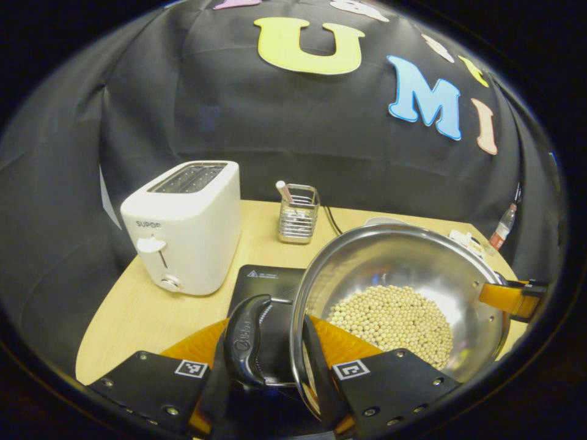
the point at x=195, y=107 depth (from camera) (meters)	0.415
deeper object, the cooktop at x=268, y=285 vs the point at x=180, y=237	cooktop at x=268, y=285
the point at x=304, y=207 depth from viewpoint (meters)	0.402
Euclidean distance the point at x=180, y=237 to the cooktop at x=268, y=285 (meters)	0.131
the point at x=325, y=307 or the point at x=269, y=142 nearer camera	point at x=325, y=307
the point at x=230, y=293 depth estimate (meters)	0.283
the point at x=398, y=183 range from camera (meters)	0.617
